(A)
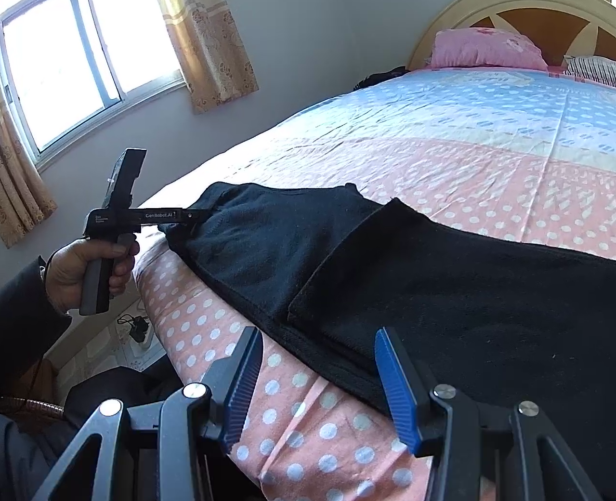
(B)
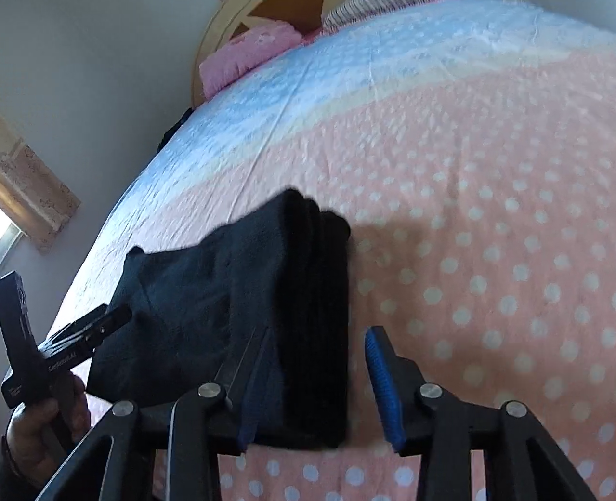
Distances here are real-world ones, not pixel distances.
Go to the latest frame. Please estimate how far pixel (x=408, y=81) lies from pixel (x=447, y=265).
They're about 33.1 cm apart.
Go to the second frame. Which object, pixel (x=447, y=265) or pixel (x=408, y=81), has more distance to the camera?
Pixel (x=408, y=81), by depth.
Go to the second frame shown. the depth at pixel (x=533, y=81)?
Pixel (x=533, y=81) sits about 21.5 cm away.
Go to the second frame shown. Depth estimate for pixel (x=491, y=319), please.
Estimated at 11.8 cm.
